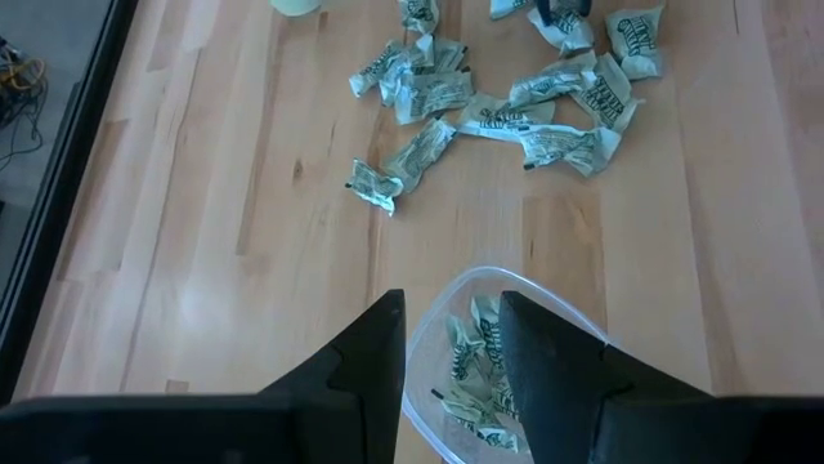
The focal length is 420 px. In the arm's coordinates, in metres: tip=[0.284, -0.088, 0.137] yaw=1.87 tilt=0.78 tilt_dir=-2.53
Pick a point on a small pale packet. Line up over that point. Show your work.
Small pale packet: at (568, 76)
Going straight down, the gripper lands at: (507, 357)
Gap right in the picture ≈ 0.052 m
Gap up in the picture ≈ 0.159 m
Picture right, in the arm's axes = (cos(yaw), sin(yaw)) = (cos(1.87), sin(1.87)) = (-0.295, 0.956)
Picture up, in the arm's axes = (-sin(yaw), cos(yaw)) = (-0.956, -0.295)
Move = gap right × picture right + gap up × picture up = 0.052 × (-0.295, 0.956) + 0.159 × (-0.956, -0.295) = (-0.167, 0.003) m
Goal = tip + move = (0.284, -0.088) + (-0.167, 0.003) = (0.117, -0.085) m
Distance to move = √((-0.167)² + 0.003²) = 0.167 m
Lined up before moving (within 0.02 m)? 0.167 ≥ 0.02, so no
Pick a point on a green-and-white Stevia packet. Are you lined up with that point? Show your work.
Green-and-white Stevia packet: at (605, 101)
Going straight down, the gripper lands at: (507, 357)
Gap right in the picture ≈ 0.071 m
Gap up in the picture ≈ 0.141 m
Picture right, in the arm's axes = (cos(yaw), sin(yaw)) = (cos(1.87), sin(1.87)) = (-0.295, 0.956)
Picture up, in the arm's axes = (-sin(yaw), cos(yaw)) = (-0.956, -0.295)
Move = gap right × picture right + gap up × picture up = 0.071 × (-0.295, 0.956) + 0.141 × (-0.956, -0.295) = (-0.156, 0.026) m
Goal = tip + move = (0.284, -0.088) + (-0.156, 0.026) = (0.128, -0.062) m
Distance to move = √((-0.156)² + 0.026²) = 0.158 m
Lined up (within 0.02 m)? 0.158 ≥ 0.02, so no
